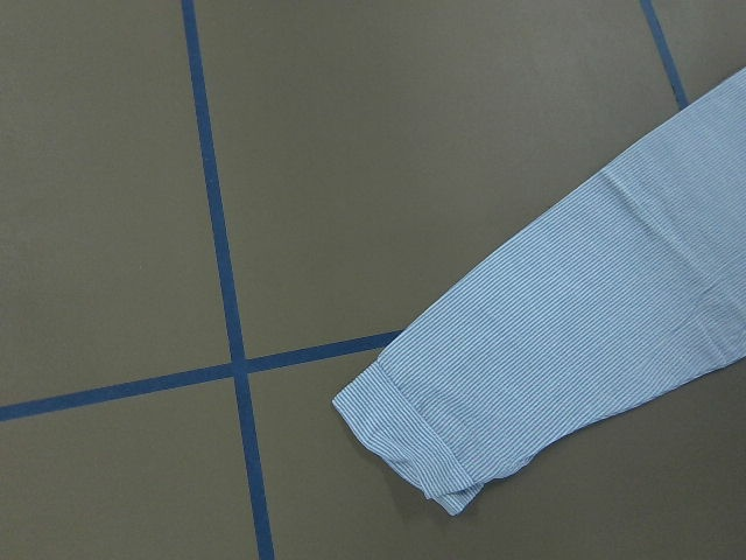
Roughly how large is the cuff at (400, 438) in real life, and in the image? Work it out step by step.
Real span ≈ 11.3 cm
Edges: (352, 382), (461, 510)
Span in pixels = √((461 − 352)² + (510 − 382)²) = 168 px
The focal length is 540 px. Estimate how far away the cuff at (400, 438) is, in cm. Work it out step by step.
Distance = focal length × real span ÷ span in pixels = 540 × 11.3 ÷ 168 = 36.3 cm
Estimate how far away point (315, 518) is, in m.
0.365
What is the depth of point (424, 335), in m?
0.396
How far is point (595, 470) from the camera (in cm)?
38.5
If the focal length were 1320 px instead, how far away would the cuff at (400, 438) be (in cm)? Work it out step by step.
Distance = focal length × real span ÷ span in pixels = 1320 × 11.3 ÷ 168 = 88.8 cm
